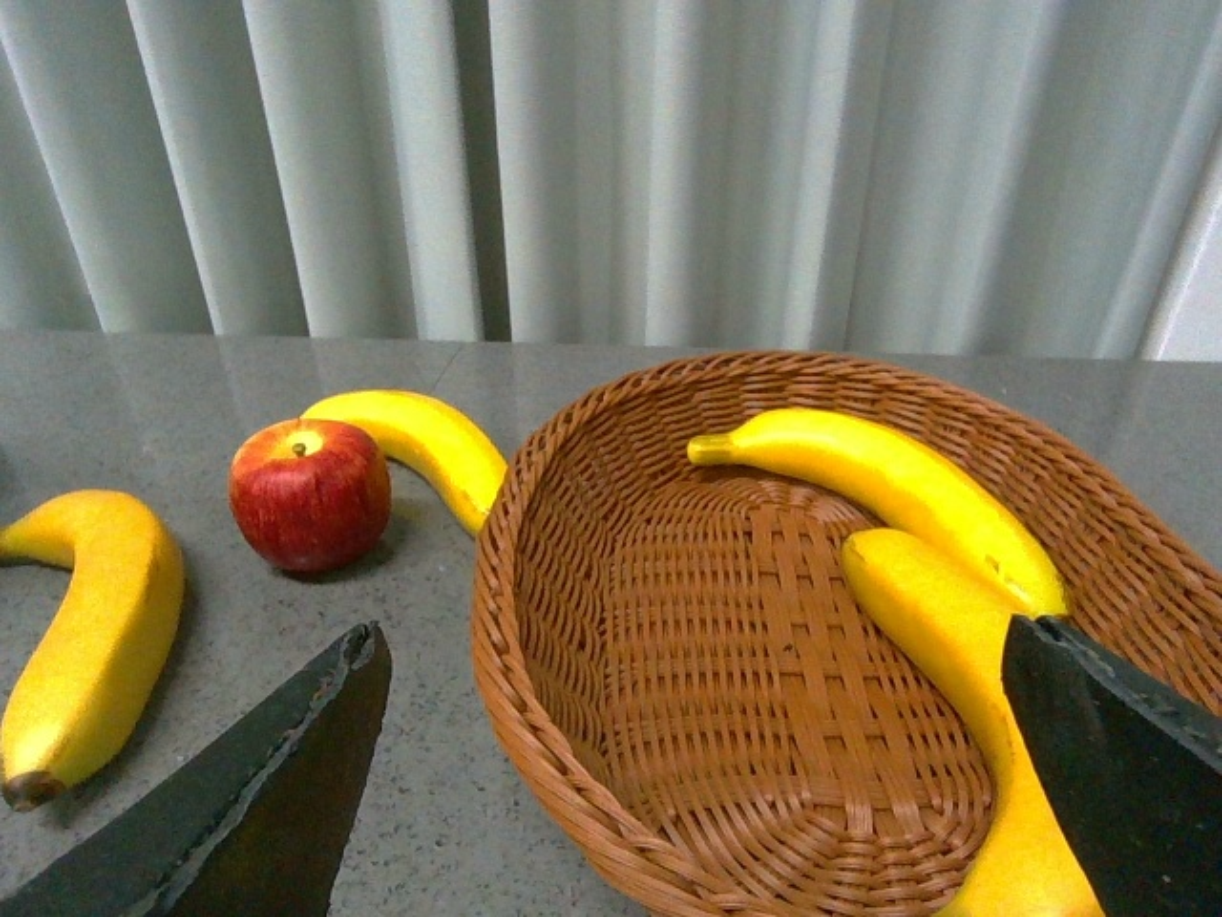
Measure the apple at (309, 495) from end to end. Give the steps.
Real size ~ 7.1 cm
Opposite edges: (230, 495), (390, 495)
Size in pixels = 390 - 230 = 160 px
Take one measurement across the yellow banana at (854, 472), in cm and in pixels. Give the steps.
Real size ~ 16.1 cm
Opposite edges: (743, 424), (1048, 557)
Size in pixels = sqrt((1048 - 743)**2 + (557 - 424)**2) = 333 px
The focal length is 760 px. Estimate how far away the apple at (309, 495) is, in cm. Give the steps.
Depth = focal length * real size / size in pixels = 760 * 7.1 / 160 = 33.7 cm
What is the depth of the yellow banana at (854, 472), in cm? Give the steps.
Depth = focal length * real size / size in pixels = 760 * 16.1 / 333 = 36.7 cm
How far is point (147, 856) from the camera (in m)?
0.061
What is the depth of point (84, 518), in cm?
34.7
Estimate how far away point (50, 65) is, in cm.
53.9
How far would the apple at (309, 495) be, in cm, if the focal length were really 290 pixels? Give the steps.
Depth = focal length * real size / size in pixels = 290 * 7.1 / 160 = 12.9 cm
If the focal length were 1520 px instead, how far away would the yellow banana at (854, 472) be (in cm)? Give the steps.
Depth = focal length * real size / size in pixels = 1520 * 16.1 / 333 = 73.5 cm
